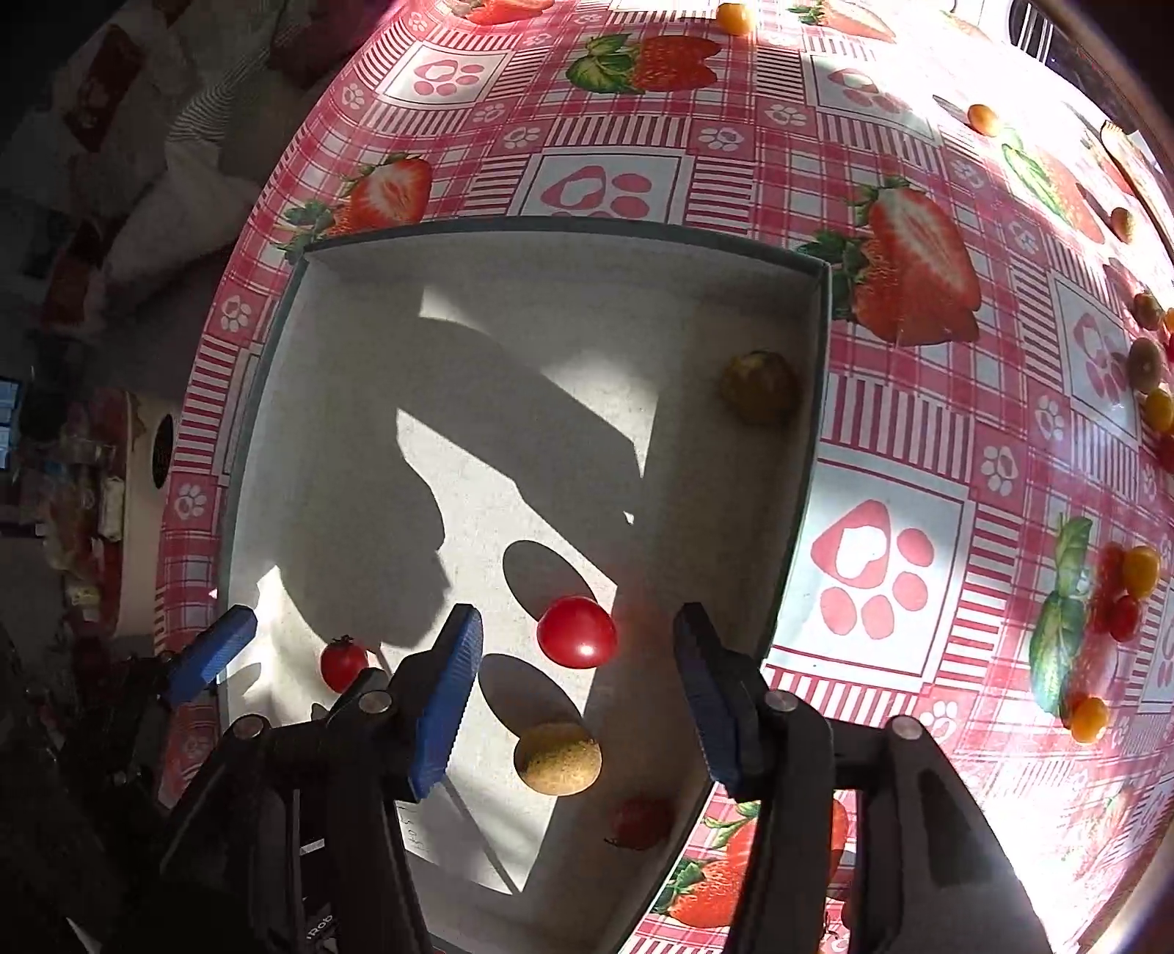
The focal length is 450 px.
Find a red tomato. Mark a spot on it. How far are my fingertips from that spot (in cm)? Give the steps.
Where the fingertips would meet: pixel (579, 625), depth ≈ 12.9 cm
Red tomato: pixel (577, 630), depth ≈ 12.9 cm
Ahead = object depth - fingertip depth = 12.9 - 12.9 = 0.0 cm
Right of the fingertips ≈ -0.1 cm
Down from the fingertips ≈ 0.1 cm
Straight-line distance = √(ahead² + right² + down²) = √(0.0² + (-0.1)² + 0.1²) = 0.1 cm
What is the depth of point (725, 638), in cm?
13.4
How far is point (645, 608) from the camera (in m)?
0.142
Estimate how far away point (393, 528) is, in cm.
17.0
